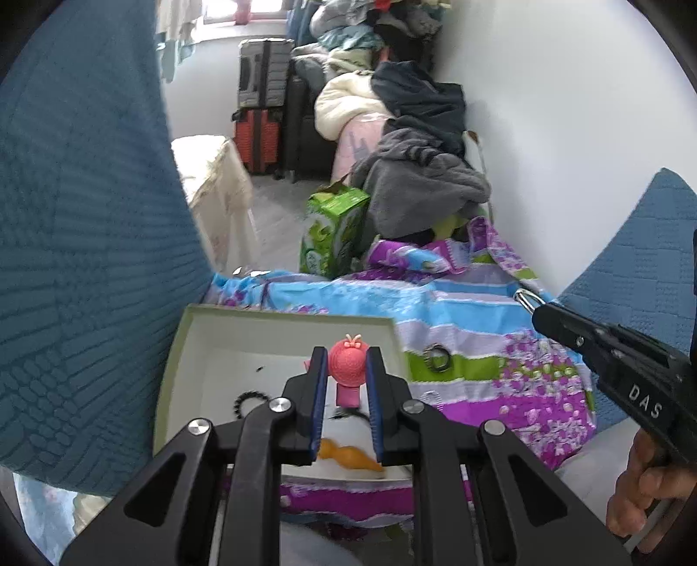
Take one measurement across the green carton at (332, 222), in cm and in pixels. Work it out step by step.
Real size ≈ 30.8 cm
Opposite edges: (318, 274), (343, 183)
Apparent size = √((343 − 318)² + (274 − 183)²) = 94 px
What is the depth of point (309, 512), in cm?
22.9
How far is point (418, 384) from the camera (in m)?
0.358
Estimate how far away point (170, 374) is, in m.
0.219
